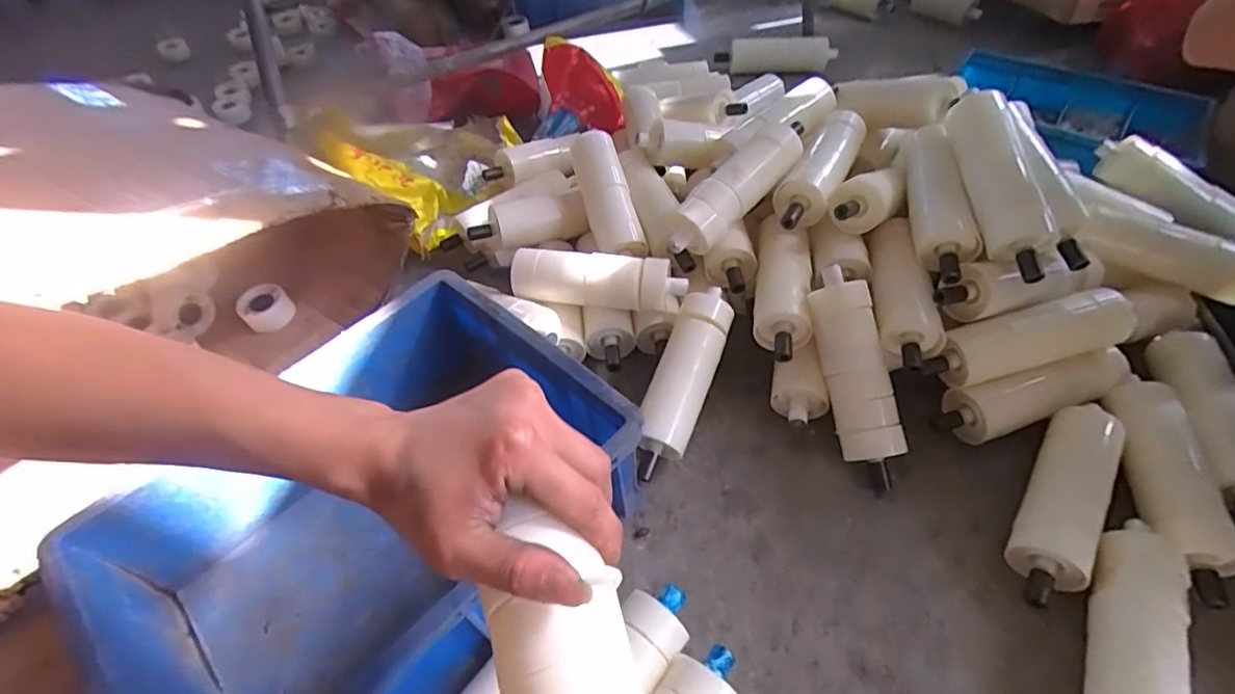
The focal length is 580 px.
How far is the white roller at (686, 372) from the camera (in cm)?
62.7
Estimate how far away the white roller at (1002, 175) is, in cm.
59.7
